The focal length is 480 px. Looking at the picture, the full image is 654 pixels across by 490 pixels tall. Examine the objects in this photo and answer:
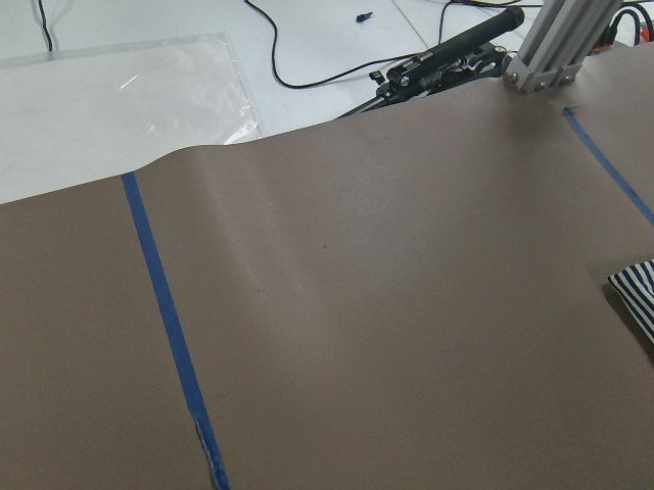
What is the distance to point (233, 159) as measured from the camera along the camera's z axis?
0.393m

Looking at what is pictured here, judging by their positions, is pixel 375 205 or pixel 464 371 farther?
pixel 375 205

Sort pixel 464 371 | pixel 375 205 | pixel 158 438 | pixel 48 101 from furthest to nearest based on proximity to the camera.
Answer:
pixel 48 101 > pixel 375 205 > pixel 464 371 > pixel 158 438

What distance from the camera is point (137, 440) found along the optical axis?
28.5cm

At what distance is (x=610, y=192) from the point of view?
1.371 feet

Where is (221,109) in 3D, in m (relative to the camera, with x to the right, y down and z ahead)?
(-0.126, -0.163, 0.562)

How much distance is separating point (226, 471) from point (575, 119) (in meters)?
0.432

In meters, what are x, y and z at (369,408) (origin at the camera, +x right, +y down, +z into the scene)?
(0.027, 0.104, 0.308)

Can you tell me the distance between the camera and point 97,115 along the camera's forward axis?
0.534 m

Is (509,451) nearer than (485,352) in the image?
Yes

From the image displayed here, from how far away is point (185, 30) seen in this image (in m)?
0.621

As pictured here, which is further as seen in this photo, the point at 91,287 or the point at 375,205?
the point at 375,205

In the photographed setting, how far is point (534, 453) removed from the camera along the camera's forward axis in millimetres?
304

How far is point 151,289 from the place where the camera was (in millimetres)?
332

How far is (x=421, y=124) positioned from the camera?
434 mm

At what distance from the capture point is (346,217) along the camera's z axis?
0.377 metres

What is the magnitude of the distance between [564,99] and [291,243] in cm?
31.7

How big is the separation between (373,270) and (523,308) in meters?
0.115

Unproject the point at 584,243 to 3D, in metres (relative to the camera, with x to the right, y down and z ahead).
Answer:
(0.209, -0.003, 0.388)

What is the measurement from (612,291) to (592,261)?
0.089ft

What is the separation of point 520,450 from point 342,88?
0.462 m

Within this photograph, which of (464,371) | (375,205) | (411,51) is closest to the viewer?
(464,371)

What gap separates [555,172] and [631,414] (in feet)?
0.681
